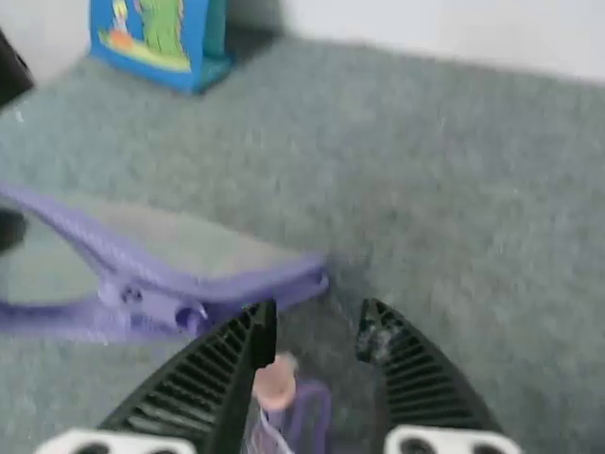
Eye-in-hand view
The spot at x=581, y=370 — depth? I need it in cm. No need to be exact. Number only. 24
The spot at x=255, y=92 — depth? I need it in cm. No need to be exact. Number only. 47
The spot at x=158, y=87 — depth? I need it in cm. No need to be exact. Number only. 51
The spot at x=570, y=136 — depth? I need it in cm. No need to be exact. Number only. 35
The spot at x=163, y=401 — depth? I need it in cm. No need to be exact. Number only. 8
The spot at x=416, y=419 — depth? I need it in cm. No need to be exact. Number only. 8
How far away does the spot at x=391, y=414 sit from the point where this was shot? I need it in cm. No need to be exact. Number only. 8
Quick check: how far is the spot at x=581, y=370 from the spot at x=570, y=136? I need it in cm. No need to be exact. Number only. 20
